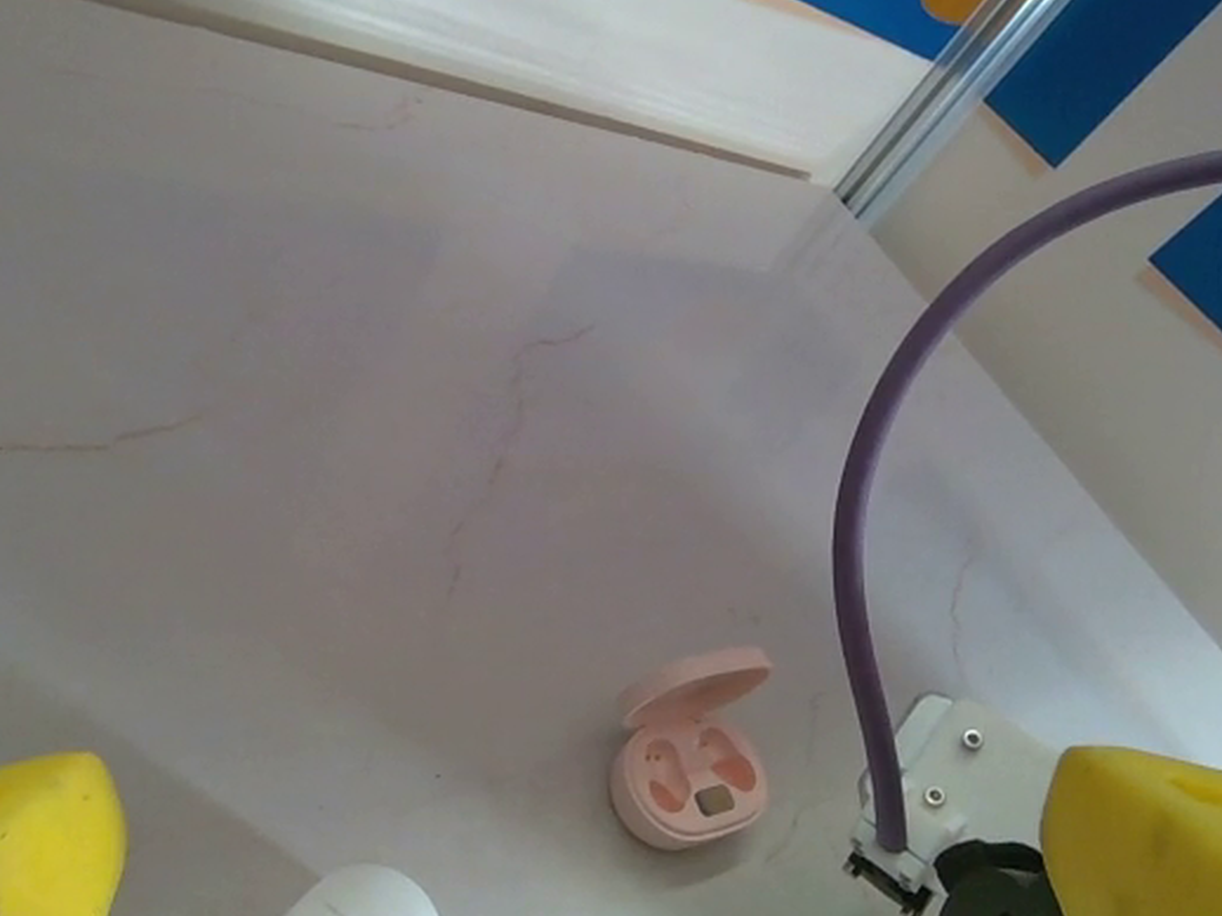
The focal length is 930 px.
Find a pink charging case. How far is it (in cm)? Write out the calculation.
Position in the image: (686, 778)
Edge pixels: (687, 847), (691, 658)
Apparent size = sqrt((691 - 687)**2 + (847 - 658)**2) = 189 px
True size ~ 5.9 cm
Depth = focal length * true size / apparent size = 930 * 5.9 / 189 = 29.0 cm
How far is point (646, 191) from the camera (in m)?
0.645
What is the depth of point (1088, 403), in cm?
74.7
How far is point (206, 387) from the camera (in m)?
0.339
